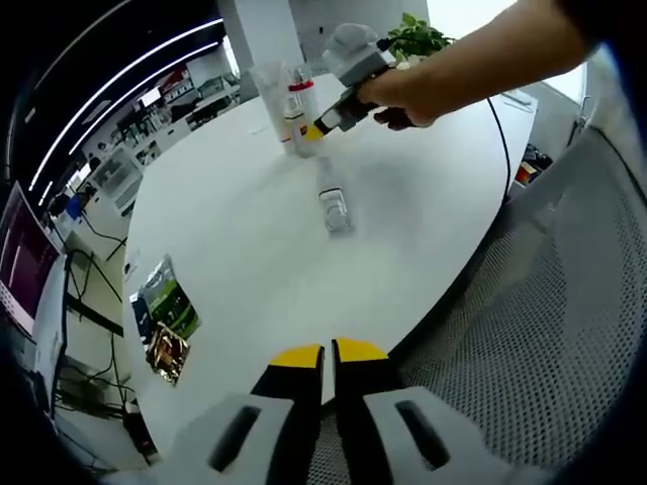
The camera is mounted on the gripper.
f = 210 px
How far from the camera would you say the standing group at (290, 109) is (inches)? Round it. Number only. 11
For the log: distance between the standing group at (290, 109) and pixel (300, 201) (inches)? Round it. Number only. 6
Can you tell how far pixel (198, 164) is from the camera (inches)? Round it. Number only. 19
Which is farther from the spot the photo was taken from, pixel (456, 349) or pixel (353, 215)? pixel (353, 215)
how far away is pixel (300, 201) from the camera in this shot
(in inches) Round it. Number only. 11
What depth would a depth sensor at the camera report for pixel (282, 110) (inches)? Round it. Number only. 12
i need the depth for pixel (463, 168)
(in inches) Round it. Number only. 11
